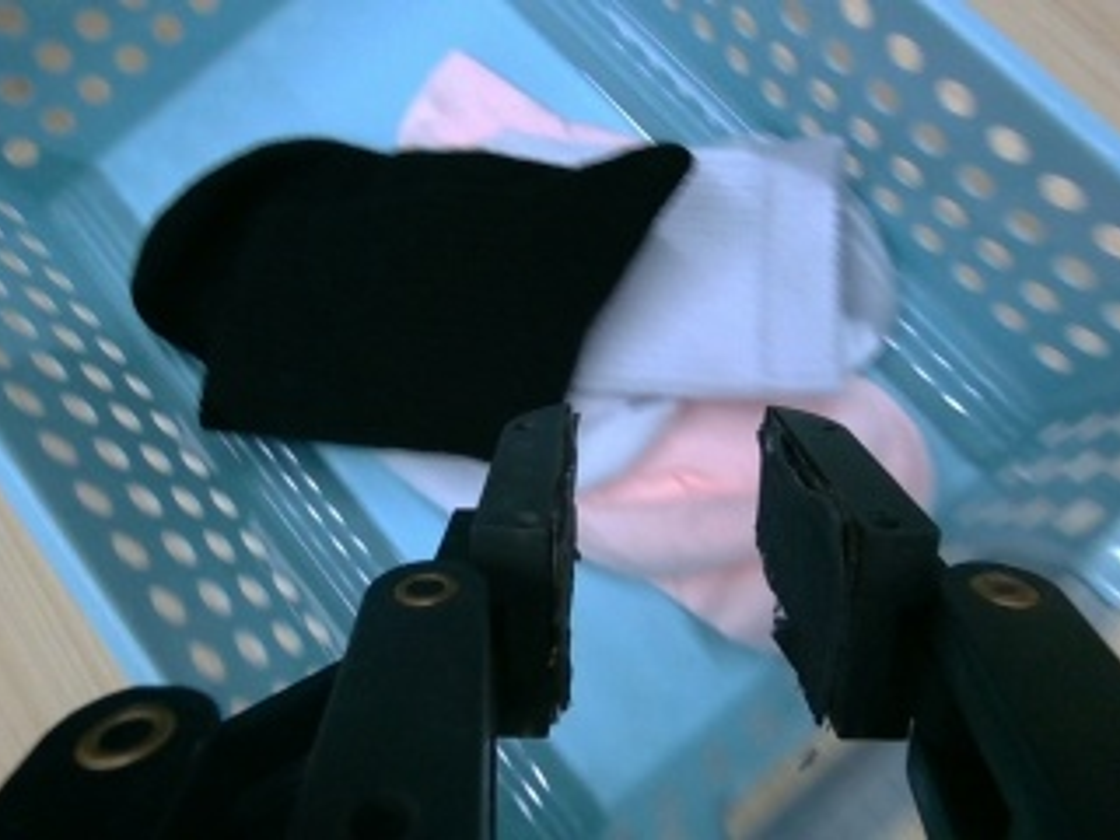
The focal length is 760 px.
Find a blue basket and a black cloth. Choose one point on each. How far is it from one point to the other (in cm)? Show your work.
Blue basket: pixel (1104, 358), depth ≈ 18.1 cm
Black cloth: pixel (376, 285), depth ≈ 19.7 cm
Gap across the image ≈ 18.0 cm
Depth gap = 19.7 - 18.1 = 1.6 cm
Straight-line distance = sqrt(gap across the image^2 + depth gap^2) = sqrt(18.0^2 + 1.6^2) = 18.1 cm
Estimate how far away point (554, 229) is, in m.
0.183
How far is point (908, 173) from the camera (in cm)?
19.4
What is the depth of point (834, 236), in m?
0.198
